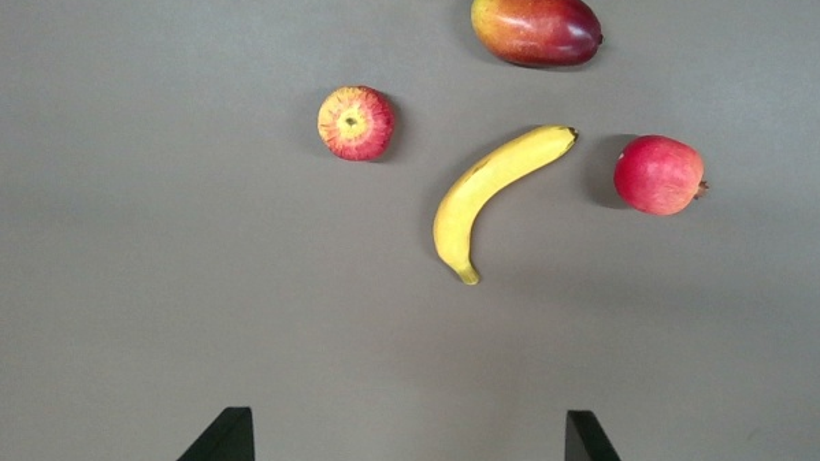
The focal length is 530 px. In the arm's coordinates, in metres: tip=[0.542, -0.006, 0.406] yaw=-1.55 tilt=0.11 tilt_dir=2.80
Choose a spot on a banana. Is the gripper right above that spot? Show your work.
Banana: pixel (489, 196)
Spot straight below the gripper: (447, 225)
Gap right in the image ≈ 0.043 m
Gap up in the image ≈ 0.029 m
Image right, in the arm's axes = (cos(yaw), sin(yaw)) = (cos(-1.55), sin(-1.55)) = (0.021, -1.000)
Image up, in the arm's axes = (-sin(yaw), cos(yaw)) = (1.000, 0.021)
Move = gap right × image right + gap up × image up = 0.043 × (0.021, -1.000) + 0.029 × (1.000, 0.021) = (0.030, -0.042) m
New position = tip + move = (0.542, -0.006) + (0.030, -0.042) = (0.572, -0.048) m
Distance to move = √(0.030² + (-0.042)²) = 0.052 m
Lined up (within 0.02 m)? 0.052 ≥ 0.02, so no
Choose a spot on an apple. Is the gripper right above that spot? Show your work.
Apple: pixel (357, 123)
Spot straight below the gripper: (447, 225)
Gap right in the image ≈ -0.079 m
Gap up in the image ≈ 0.102 m
Image right, in the arm's axes = (cos(yaw), sin(yaw)) = (cos(-1.55), sin(-1.55)) = (0.021, -1.000)
Image up, in the arm's axes = (-sin(yaw), cos(yaw)) = (1.000, 0.021)
Move = gap right × image right + gap up × image up = -0.079 × (0.021, -1.000) + 0.102 × (1.000, 0.021) = (0.100, 0.081) m
New position = tip + move = (0.542, -0.006) + (0.100, 0.081) = (0.642, 0.075) m
Distance to move = √(0.100² + 0.081²) = 0.129 m
Lined up (within 0.02 m)? 0.129 ≥ 0.02, so no
